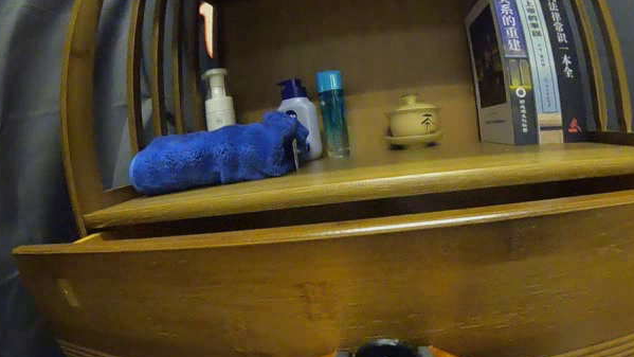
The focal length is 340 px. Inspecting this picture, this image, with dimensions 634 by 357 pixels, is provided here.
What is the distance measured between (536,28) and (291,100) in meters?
0.37

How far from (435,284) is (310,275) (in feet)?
0.17

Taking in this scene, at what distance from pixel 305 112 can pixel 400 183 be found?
13.44 inches

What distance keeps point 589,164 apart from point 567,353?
140 mm

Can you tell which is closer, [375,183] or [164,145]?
[375,183]

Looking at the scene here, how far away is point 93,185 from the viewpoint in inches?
11.51

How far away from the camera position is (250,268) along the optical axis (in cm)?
14.1

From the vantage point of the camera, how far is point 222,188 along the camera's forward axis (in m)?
0.30

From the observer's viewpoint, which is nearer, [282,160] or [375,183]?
[375,183]

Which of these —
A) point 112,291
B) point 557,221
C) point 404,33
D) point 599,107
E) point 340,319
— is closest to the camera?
point 557,221

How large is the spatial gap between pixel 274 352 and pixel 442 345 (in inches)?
3.24

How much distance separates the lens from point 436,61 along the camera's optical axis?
1.725 feet

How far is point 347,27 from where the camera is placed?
1.826ft

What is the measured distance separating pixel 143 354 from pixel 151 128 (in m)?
0.34

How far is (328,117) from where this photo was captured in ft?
1.70

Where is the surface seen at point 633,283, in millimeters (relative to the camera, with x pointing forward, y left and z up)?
(102, -150, -56)

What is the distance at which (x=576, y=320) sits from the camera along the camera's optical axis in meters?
0.11

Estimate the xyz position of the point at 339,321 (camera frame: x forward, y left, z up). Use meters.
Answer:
(0.137, -0.008, -0.071)

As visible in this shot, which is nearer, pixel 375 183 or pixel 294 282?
pixel 294 282

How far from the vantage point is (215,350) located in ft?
0.52

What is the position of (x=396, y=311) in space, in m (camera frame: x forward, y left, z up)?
(0.131, -0.032, -0.064)

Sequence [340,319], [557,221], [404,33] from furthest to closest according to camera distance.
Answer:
[404,33] > [340,319] > [557,221]

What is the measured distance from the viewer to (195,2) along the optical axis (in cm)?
51.0
